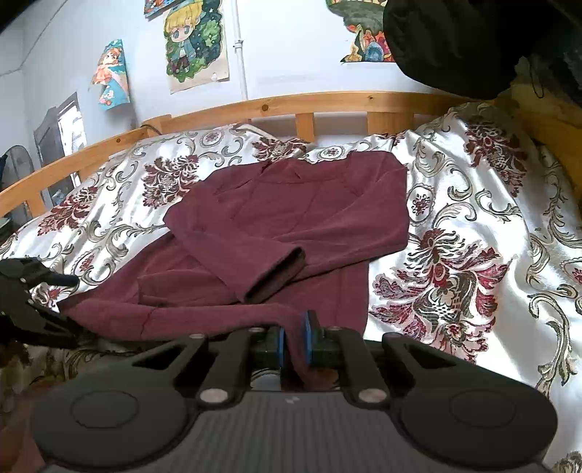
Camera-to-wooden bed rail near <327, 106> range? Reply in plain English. That's 0.628 metres.
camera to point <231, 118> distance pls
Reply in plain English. 0.728 metres or so.
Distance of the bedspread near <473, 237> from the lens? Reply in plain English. The bedspread near <473, 237> sits about 0.268 metres away.
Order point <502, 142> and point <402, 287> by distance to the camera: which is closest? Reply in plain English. Point <402, 287> sits closer.
